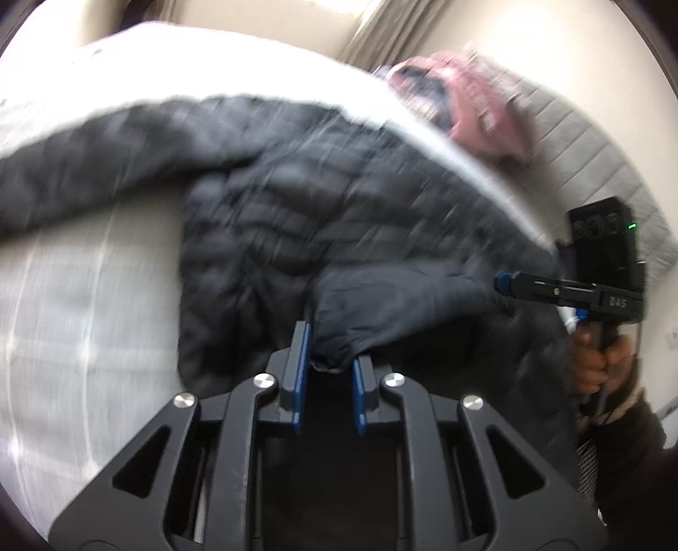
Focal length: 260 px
What's the camera depth reading for point (465, 389)?
about 15 cm
quick q: point (133, 305) under 17 cm from the cam?
yes
Report the depth value at point (218, 127).
about 21 cm
